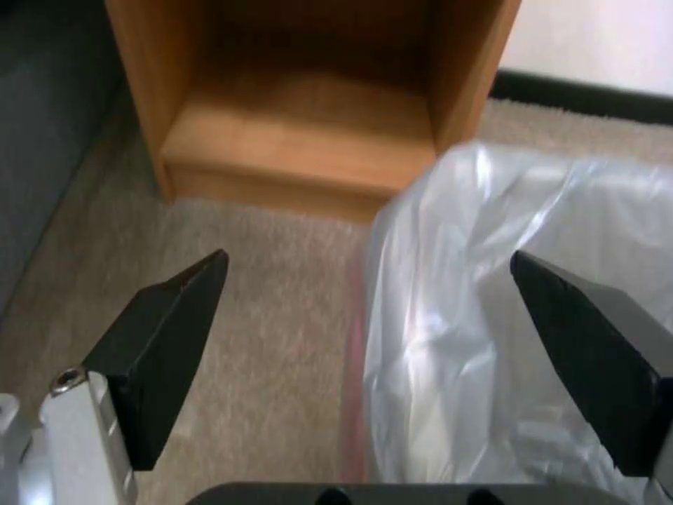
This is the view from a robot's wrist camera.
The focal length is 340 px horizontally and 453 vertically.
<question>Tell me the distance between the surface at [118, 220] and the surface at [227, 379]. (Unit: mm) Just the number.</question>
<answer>233</answer>
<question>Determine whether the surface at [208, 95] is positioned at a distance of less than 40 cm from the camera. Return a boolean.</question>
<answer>False</answer>
